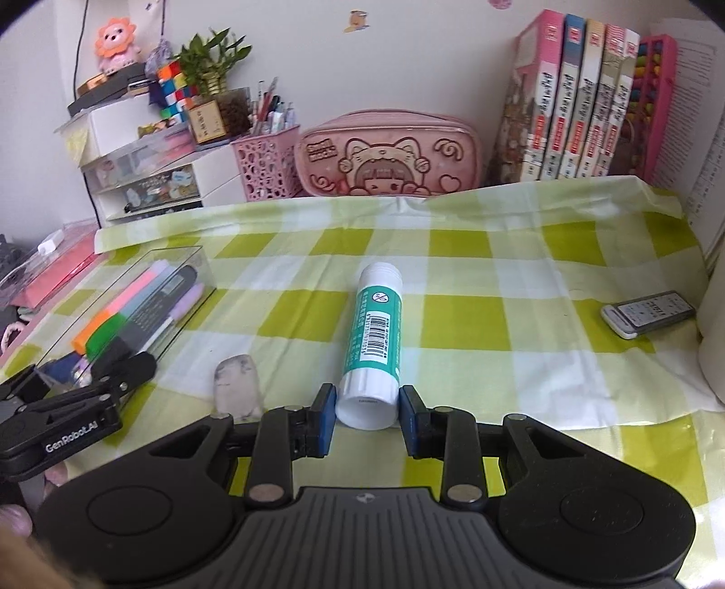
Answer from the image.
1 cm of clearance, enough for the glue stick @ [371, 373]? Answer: no
